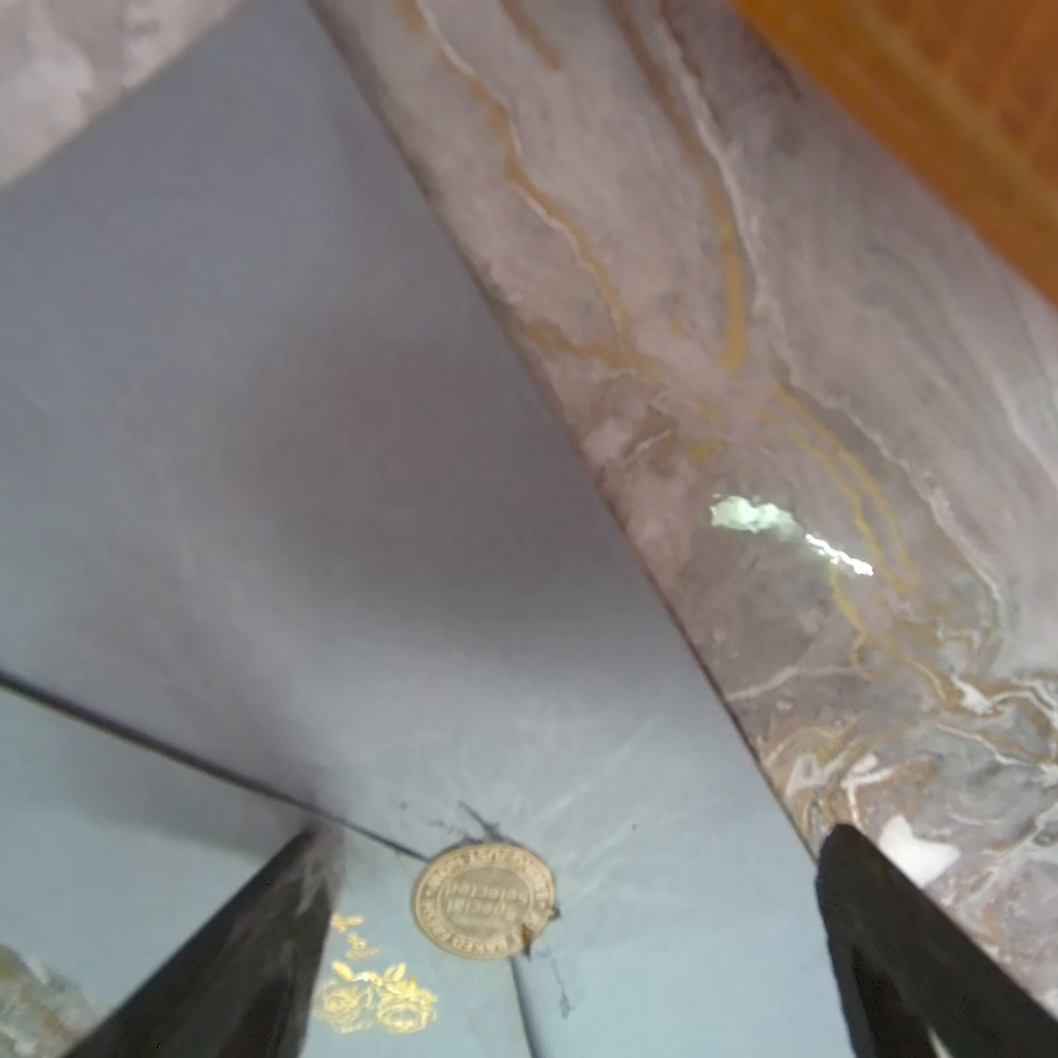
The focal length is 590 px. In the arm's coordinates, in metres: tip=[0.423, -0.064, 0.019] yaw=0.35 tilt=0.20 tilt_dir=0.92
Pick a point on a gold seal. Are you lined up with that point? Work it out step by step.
Gold seal: pixel (485, 901)
Where the gripper would land: (570, 817)
Error right in the picture ≈ -0.016 m
Error up in the picture ≈ -0.017 m
Picture right, in the arm's axes = (cos(yaw), sin(yaw)) = (cos(0.35), sin(0.35)) = (0.939, 0.343)
Picture up, in the arm's axes = (-sin(yaw), cos(yaw)) = (-0.343, 0.939)
Move = error right × picture right + error up × picture up = -0.016 × (0.939, 0.343) + (-0.017) × (-0.343, 0.939) = (-0.009, -0.021) m
Goal = tip + move = (0.423, -0.064) + (-0.009, -0.021) = (0.414, -0.085) m
Length of the move = √((-0.009)² + (-0.021)²) = 0.023 m
Lined up (within 0.02 m)? 0.023 ≥ 0.02, so no
